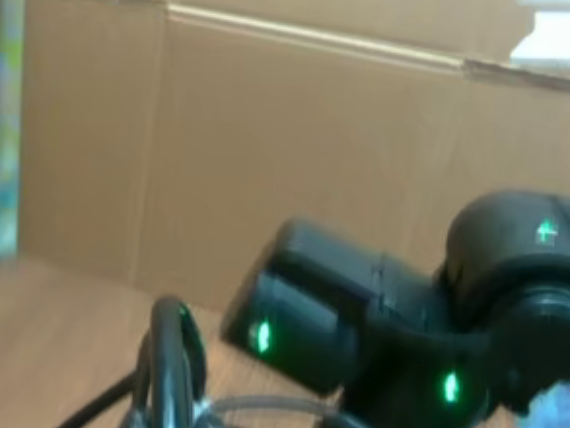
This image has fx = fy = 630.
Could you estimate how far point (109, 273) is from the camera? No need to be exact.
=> Approximately 99 cm.
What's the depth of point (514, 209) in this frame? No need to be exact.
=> Approximately 30 cm.
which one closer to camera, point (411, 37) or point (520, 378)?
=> Point (520, 378).
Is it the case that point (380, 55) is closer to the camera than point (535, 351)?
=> Nope.
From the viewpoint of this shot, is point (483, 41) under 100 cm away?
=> Yep.
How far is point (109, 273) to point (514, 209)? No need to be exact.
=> Approximately 80 cm.
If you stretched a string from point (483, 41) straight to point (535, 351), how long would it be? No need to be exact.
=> Approximately 60 cm.
